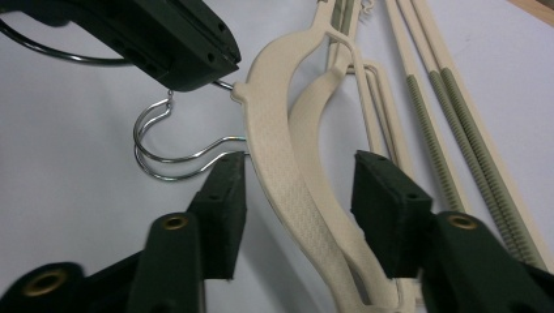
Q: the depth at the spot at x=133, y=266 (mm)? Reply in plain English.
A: The distance between the lens and the spot at x=133, y=266 is 63mm.
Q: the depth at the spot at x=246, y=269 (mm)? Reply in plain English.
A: The distance between the lens and the spot at x=246, y=269 is 127mm.
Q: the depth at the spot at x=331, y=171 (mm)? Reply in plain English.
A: The distance between the lens and the spot at x=331, y=171 is 159mm.
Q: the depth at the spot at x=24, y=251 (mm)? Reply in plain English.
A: The distance between the lens and the spot at x=24, y=251 is 123mm.
